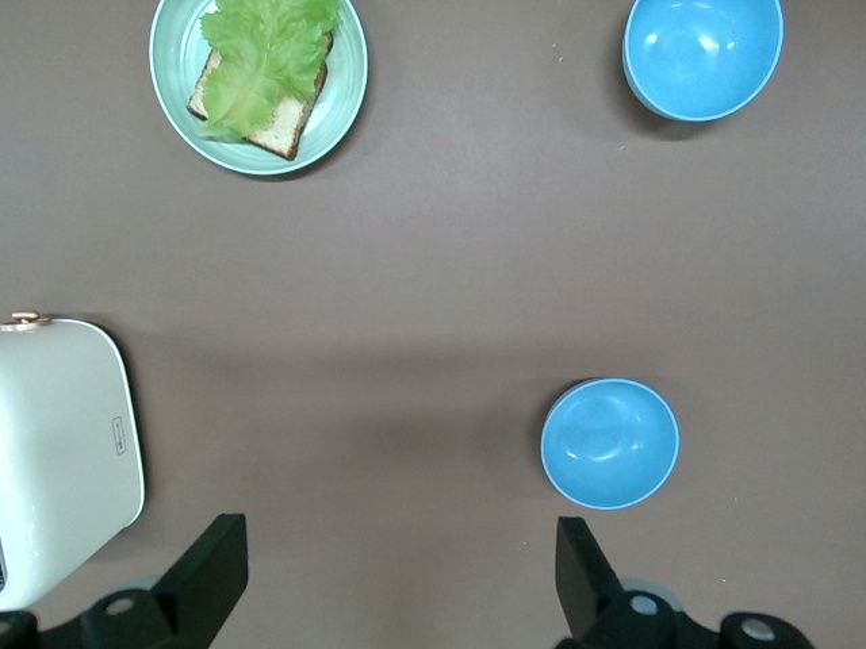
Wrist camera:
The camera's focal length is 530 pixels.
1. How wide does the blue bowl at 612,433 measure (cm)?
13.2cm
2. What's the depth to the blue bowl at 612,433 (cm)?
55.1cm
3. what's the real distance the green bowl at 179,46 to the toaster at 71,453
Measure in cm.
38.1cm
4. Guess how far the toaster is from the lens. Measure in cm.
44.9cm
